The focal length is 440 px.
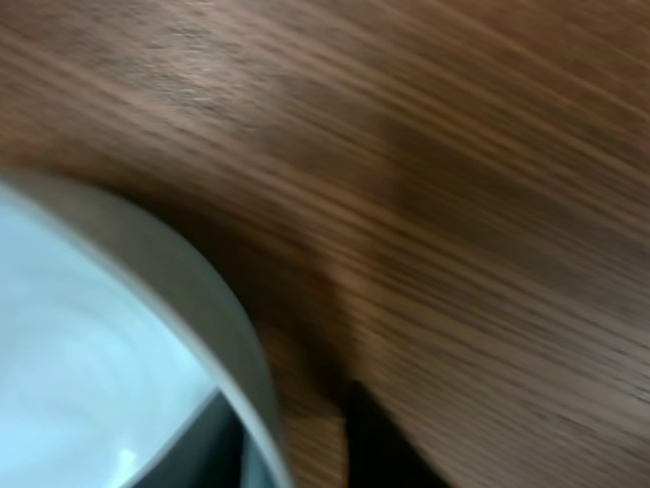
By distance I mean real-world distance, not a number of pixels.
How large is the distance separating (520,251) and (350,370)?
45mm

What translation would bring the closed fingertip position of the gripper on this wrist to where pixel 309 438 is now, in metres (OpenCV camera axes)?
(0.003, 0.013, 0.010)

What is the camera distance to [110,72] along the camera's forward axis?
3.33 inches

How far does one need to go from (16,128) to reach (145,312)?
0.047 metres

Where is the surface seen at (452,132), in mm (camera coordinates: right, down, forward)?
(25, -22, 88)

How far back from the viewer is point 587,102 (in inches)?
3.40

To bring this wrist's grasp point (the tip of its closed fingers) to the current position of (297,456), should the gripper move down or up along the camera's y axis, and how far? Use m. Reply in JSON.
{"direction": "down", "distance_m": 0.018}

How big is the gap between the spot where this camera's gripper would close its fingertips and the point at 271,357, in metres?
0.011

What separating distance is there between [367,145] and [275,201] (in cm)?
2.2

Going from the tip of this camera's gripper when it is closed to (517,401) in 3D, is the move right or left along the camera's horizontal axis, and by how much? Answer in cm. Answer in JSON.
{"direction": "right", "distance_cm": 5.1}

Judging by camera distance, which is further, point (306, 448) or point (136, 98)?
point (306, 448)

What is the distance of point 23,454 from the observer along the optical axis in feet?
0.331

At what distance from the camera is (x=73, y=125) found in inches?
3.43

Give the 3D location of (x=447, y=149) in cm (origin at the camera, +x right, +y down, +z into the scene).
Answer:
(2.4, -1.9, 8.8)

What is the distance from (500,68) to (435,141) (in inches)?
0.69

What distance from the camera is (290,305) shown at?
0.097 m

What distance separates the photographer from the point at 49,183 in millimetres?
89

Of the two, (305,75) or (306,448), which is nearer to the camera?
(305,75)

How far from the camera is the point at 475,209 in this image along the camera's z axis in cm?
9.1

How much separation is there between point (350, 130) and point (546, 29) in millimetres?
40

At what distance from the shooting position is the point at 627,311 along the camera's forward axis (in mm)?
97

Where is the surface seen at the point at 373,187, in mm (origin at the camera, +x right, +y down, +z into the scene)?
(10, -11, 90)

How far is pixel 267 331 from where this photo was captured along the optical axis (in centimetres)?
9.8

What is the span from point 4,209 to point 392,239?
8.1 cm
